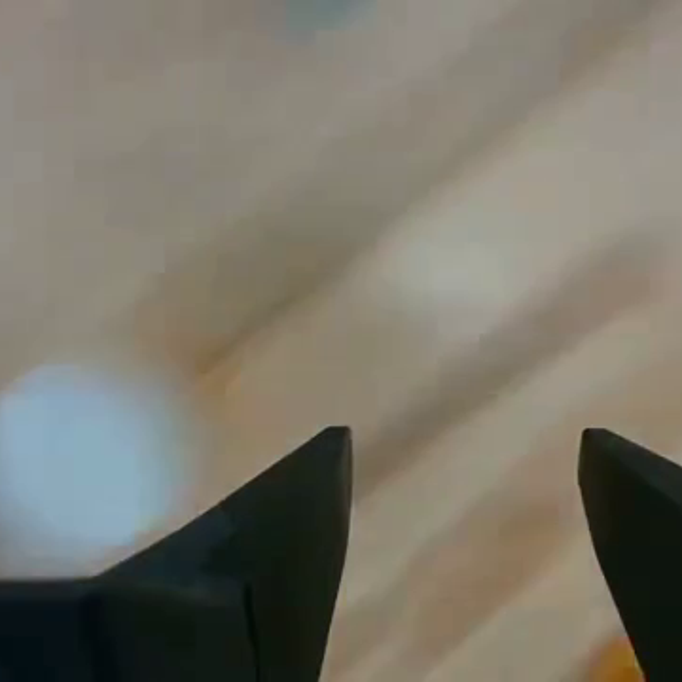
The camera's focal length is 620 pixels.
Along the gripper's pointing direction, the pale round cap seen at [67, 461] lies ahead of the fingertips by 8 cm.
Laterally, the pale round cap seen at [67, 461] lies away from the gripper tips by 12 cm to the left.
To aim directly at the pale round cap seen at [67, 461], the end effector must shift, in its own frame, down.
